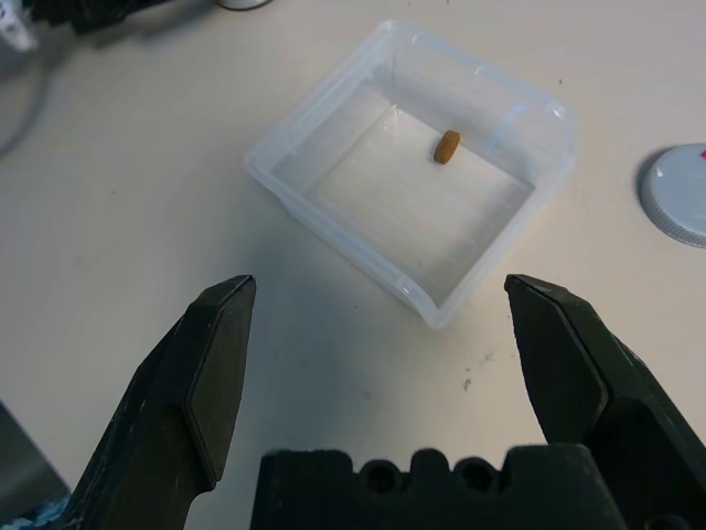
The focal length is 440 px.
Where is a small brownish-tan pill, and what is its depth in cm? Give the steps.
Location: (447, 147)
Edge pixels: (438, 162), (454, 130)
Apparent size = √((454 − 438)² + (162 − 130)²) = 36 px
True size ≈ 1.8 cm
Distance = focal length × true size / apparent size = 440 × 1.8 / 36 = 22.0 cm
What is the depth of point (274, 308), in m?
0.217
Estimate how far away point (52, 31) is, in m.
0.328
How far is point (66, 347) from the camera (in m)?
0.224
